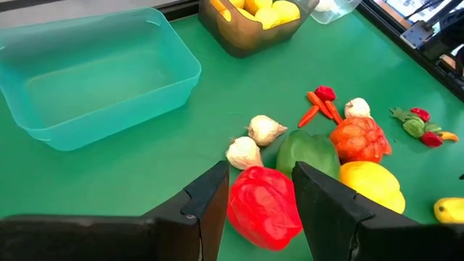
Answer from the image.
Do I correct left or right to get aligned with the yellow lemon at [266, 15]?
Right.

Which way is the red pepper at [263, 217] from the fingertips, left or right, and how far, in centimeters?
Right: 1.7 centimeters.

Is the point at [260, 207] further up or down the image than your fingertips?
Down.

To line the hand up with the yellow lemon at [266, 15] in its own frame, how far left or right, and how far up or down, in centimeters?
Right: 4.4 centimeters, then up: 10.8 centimeters.

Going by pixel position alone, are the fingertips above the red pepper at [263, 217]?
Yes.

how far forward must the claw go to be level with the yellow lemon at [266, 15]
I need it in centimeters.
About 35.3 centimeters.

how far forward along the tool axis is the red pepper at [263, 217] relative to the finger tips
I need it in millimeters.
About 83 millimeters.

